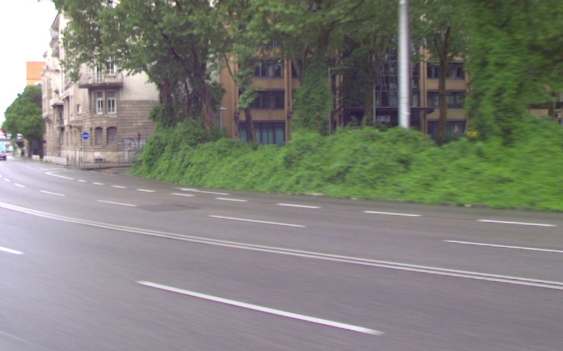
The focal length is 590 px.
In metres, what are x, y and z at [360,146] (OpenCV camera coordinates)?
(2.78, -1.04, 22.06)

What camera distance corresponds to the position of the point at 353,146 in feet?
74.3

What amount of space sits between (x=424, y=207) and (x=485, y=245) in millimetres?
8681

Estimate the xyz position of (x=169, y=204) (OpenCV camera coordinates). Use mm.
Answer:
(-3495, 886, 18037)

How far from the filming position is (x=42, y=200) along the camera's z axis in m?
19.5

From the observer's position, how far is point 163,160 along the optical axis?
34.0m

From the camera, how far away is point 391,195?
20258 mm

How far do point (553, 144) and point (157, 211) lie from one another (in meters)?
12.5

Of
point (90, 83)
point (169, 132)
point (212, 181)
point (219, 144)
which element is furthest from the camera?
point (90, 83)

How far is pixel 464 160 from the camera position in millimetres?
20350

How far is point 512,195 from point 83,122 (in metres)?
51.2

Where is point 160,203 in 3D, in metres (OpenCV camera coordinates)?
(-3.91, 0.87, 18.67)

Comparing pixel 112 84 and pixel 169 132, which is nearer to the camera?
pixel 169 132

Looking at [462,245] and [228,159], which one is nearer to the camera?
[462,245]

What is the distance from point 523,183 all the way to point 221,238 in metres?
11.3

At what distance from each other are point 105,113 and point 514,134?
139ft

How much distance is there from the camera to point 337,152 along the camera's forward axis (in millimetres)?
23711

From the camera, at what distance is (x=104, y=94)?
182ft

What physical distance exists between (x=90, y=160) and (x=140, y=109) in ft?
23.9

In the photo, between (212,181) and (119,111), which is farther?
(119,111)

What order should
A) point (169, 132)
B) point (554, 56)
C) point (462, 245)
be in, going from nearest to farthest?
1. point (462, 245)
2. point (554, 56)
3. point (169, 132)

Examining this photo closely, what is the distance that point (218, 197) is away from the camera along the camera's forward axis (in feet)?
71.2

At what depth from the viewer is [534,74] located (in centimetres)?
2206
